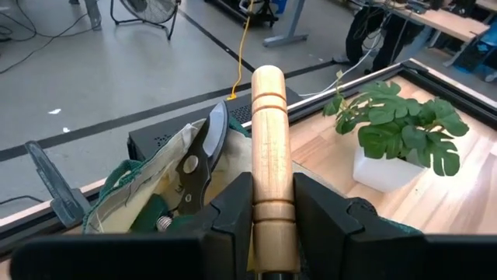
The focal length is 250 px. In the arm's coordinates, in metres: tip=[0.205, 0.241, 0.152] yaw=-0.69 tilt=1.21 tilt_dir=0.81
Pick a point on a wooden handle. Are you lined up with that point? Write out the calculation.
Wooden handle: pixel (275, 228)
Going straight down, the gripper lands at: (273, 186)
Gap right in the image ≈ -0.001 m
Gap up in the image ≈ -0.022 m
Image right, in the arm's axes = (cos(yaw), sin(yaw)) = (cos(-0.69), sin(-0.69)) = (0.771, -0.637)
Image up, in the arm's axes = (-sin(yaw), cos(yaw)) = (0.637, 0.771)
Move = gap right · image right + gap up · image up = -0.001 · (0.771, -0.637) + (-0.022) · (0.637, 0.771) = (-0.015, -0.016) m
Goal = tip + move = (0.205, 0.241) + (-0.015, -0.016) = (0.190, 0.225) m
Distance to move = √((-0.015)² + (-0.016)²) = 0.022 m
Lined up (within 0.02 m)? 0.022 ≥ 0.02, so no
